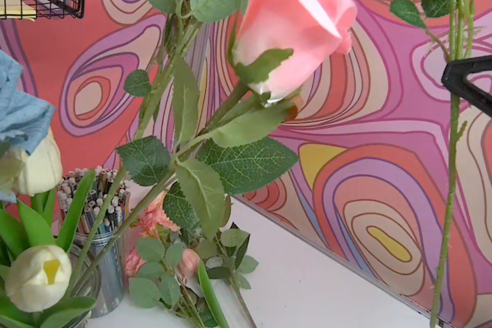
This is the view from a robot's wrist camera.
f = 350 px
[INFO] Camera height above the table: 44.9 cm
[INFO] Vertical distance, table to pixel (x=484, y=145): 27.1 cm
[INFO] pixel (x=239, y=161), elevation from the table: 33.4 cm
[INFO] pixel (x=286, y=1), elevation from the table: 43.1 cm
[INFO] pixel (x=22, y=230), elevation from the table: 25.2 cm
